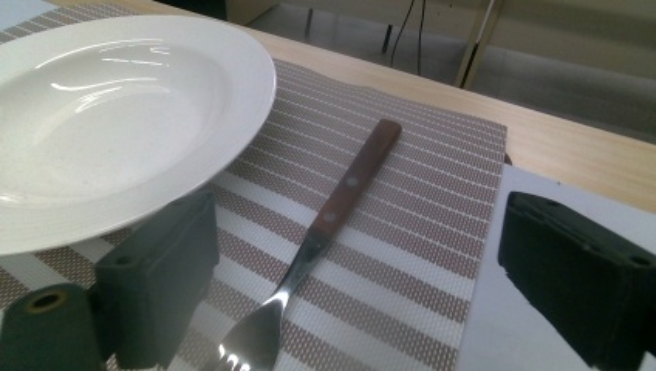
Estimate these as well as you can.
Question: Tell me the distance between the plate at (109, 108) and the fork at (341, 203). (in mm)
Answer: 181 mm

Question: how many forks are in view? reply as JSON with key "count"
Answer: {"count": 1}

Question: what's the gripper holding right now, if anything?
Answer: The gripper isn't holding anything; its jaws are open.

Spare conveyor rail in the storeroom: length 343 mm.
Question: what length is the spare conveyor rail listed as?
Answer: 343 mm

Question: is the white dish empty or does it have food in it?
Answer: empty

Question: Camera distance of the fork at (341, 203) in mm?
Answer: 176 mm

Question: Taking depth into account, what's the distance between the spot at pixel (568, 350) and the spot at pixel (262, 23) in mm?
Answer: 1838 mm

